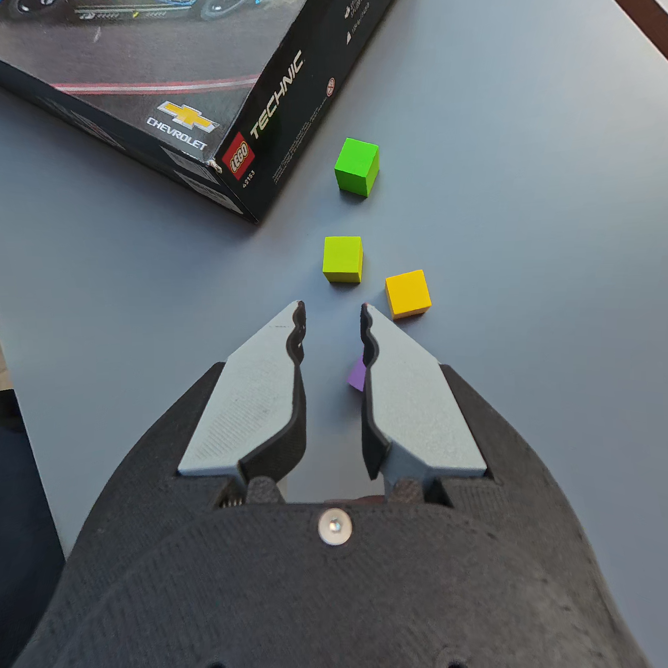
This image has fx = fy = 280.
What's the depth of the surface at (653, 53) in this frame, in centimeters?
19.8 cm.
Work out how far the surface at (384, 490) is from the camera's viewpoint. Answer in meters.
0.198 m.
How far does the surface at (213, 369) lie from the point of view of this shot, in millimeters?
92 mm.
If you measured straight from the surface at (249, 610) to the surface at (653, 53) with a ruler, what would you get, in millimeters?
372 mm.
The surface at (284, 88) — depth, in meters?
0.176 m.
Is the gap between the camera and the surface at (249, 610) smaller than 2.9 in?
Yes.
